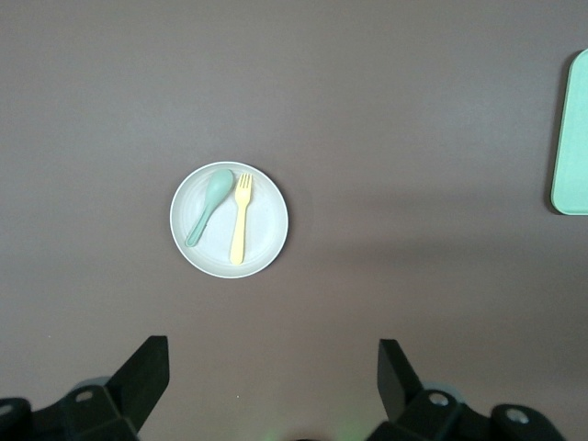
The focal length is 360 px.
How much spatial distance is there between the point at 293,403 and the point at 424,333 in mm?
283

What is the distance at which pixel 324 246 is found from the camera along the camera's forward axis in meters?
0.63

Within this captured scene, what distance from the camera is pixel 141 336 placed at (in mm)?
665

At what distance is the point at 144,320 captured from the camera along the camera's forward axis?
659 millimetres

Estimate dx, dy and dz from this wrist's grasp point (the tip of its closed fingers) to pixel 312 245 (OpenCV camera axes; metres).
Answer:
(0.038, -0.025, 0.463)

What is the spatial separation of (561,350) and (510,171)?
35.0 centimetres

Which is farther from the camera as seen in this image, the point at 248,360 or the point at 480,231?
the point at 248,360

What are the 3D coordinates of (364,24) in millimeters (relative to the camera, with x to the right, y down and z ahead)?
(107, -318, 562)

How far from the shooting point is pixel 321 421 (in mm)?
687

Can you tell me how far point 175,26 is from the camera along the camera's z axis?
0.57 metres

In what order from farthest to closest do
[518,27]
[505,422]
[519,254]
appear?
[519,254], [518,27], [505,422]

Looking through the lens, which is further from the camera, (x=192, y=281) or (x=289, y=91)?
(x=192, y=281)

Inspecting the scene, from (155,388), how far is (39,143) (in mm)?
639

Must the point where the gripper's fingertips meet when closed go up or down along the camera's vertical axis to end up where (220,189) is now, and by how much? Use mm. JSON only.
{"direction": "up", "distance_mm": 120}

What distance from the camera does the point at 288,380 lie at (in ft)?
2.21

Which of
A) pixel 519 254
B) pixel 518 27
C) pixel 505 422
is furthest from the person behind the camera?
pixel 519 254

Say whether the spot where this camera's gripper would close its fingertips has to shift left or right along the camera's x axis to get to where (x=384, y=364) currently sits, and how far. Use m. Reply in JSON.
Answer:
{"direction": "right", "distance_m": 0.045}

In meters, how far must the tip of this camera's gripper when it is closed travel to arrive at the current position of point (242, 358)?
0.55

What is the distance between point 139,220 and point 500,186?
0.63 metres

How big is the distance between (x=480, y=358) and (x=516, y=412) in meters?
0.66

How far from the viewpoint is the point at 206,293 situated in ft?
2.12

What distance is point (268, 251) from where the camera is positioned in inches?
24.38

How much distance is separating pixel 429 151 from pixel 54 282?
2.322 feet

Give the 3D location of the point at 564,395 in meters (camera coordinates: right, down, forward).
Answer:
(0.503, 0.322, 0.665)

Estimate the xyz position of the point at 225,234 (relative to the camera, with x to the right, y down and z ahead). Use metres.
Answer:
(-0.125, 0.018, 0.624)

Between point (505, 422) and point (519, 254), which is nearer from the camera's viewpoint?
point (505, 422)

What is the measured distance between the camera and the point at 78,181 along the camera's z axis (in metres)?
0.62
